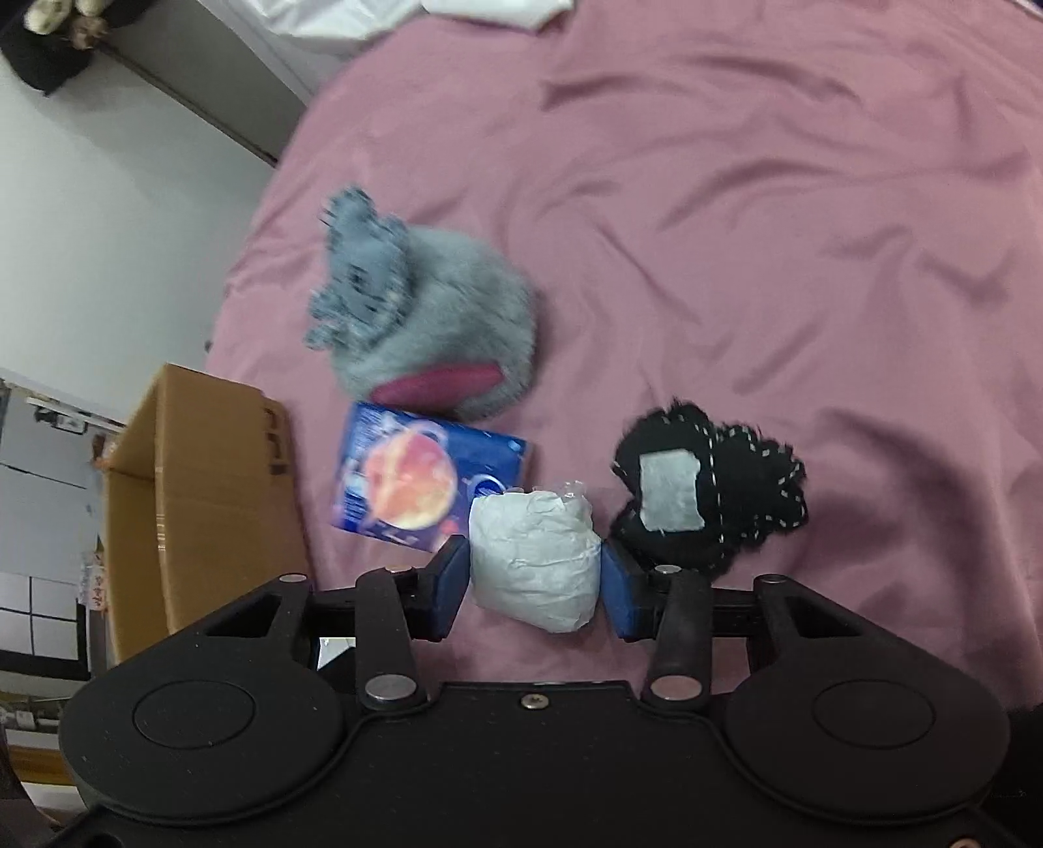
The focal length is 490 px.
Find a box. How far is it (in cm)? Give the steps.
Position in the image: (411, 478)
Edges: (412, 547), (440, 421)
Size in pixels = sqrt((440 - 412)^2 + (547 - 421)^2) = 129 px
Real size: about 4.7 cm
Distance = focal length * real size / size in pixels = 490 * 4.7 / 129 = 17.9 cm
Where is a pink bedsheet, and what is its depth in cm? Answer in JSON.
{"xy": [776, 213], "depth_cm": 15.2}
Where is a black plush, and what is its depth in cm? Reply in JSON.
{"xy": [748, 484], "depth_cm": 12.2}
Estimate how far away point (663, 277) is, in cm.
17.2
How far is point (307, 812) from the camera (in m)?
0.033
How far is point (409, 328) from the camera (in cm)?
16.0
